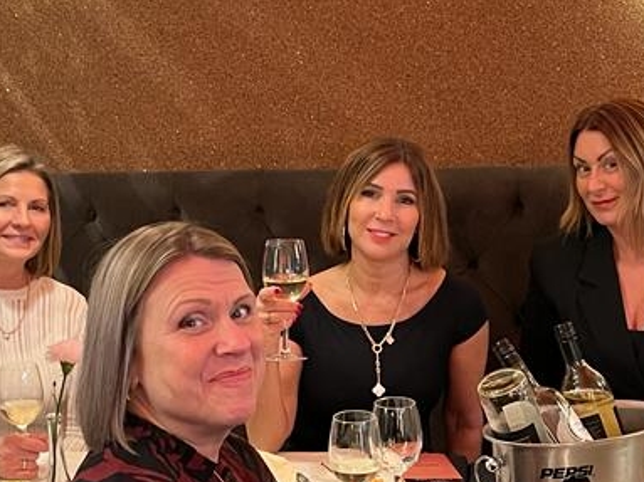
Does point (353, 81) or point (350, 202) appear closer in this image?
point (350, 202)

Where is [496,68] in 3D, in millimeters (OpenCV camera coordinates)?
(475, -470, 3607)

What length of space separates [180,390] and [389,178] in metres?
1.60

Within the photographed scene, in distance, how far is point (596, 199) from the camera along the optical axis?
2.98 meters

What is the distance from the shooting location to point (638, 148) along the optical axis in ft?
9.56

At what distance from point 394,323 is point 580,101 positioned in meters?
1.04

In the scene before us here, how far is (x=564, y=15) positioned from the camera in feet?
11.7

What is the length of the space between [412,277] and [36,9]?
141 cm

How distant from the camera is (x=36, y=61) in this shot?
3.71 metres

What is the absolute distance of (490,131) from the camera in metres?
3.64

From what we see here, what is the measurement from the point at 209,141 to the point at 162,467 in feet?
8.00

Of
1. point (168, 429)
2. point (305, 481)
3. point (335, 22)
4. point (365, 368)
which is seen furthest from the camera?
point (335, 22)

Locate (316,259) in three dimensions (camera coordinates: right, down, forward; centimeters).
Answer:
(-1, 5, 344)

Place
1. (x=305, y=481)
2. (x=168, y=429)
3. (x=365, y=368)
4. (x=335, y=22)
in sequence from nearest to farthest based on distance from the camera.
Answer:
1. (x=168, y=429)
2. (x=305, y=481)
3. (x=365, y=368)
4. (x=335, y=22)

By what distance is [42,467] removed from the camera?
88.2 inches

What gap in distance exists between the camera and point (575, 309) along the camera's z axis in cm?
298

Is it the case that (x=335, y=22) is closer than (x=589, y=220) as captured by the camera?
No

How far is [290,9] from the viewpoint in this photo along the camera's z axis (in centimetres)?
362

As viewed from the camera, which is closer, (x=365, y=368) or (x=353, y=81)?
(x=365, y=368)

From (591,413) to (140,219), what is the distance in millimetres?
1810

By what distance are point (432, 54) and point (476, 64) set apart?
0.12m

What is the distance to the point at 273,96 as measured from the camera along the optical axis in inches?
144

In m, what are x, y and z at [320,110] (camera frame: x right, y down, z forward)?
(0.00, -0.36, 3.66)
